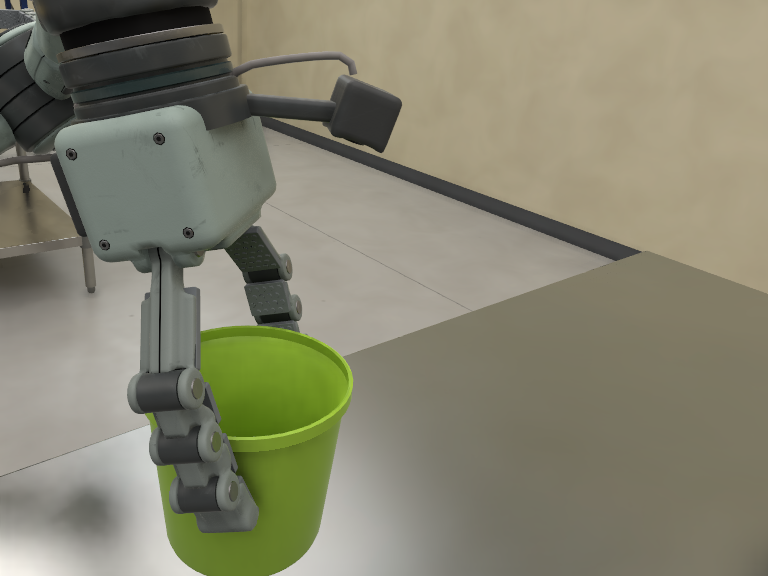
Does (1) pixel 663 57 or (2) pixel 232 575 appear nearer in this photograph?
(2) pixel 232 575

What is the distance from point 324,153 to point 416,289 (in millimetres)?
2573

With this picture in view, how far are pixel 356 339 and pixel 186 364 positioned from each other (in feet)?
7.32

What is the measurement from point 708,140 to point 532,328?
2.80 m

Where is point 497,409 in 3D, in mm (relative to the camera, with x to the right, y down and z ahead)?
(101, 108, 573)

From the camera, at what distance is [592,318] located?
765mm

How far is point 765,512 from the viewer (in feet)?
1.59

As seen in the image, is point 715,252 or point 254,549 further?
point 715,252

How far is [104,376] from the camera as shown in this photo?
6.828 feet

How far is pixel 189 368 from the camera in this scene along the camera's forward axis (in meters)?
0.23

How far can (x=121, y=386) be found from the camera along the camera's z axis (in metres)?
2.04

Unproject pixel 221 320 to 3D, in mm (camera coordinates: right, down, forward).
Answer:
(-630, 126, 2496)

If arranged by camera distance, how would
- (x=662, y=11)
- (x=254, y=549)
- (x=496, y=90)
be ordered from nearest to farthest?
(x=254, y=549) < (x=662, y=11) < (x=496, y=90)

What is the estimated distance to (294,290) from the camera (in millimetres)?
2805

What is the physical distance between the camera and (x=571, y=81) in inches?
138.68

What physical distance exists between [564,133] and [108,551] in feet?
11.77

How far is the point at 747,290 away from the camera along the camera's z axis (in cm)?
89.7

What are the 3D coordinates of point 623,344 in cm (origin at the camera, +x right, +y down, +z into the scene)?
(26.4, 6.2, 71.1)

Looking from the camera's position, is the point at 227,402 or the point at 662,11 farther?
the point at 662,11

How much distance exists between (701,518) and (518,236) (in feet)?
11.06

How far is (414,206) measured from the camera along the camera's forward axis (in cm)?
410.5

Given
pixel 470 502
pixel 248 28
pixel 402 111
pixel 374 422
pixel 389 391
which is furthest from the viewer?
pixel 248 28

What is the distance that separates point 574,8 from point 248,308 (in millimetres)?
2356
